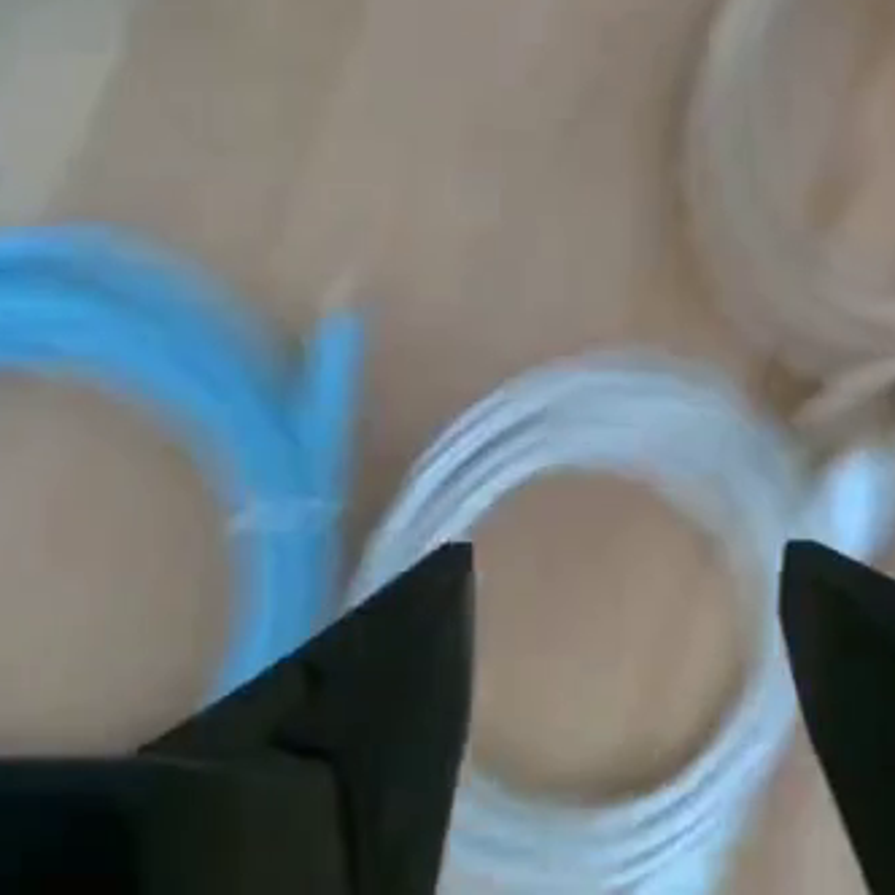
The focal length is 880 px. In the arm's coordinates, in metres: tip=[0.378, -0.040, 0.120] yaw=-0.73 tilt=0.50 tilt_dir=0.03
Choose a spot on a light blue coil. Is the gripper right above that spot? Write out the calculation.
Light blue coil: at (60, 303)
Going straight down, the gripper lands at: (419, 493)
Error right in the image ≈ -0.078 m
Error up in the image ≈ 0.043 m
Image right, in the arm's axes = (cos(yaw), sin(yaw)) = (cos(-0.73), sin(-0.73)) = (0.745, -0.667)
Image up, in the arm's axes = (-sin(yaw), cos(yaw)) = (0.667, 0.745)
Move = error right * image right + error up * image up = -0.078 * (0.745, -0.667) + 0.043 * (0.667, 0.745) = (-0.029, 0.084) m
New position = tip + move = (0.378, -0.040) + (-0.029, 0.084) = (0.349, 0.044) m
Distance to move = sqrt((-0.029)^2 + 0.084^2) = 0.089 m
Lined up (within 0.02 m)? 0.089 >= 0.02, so no
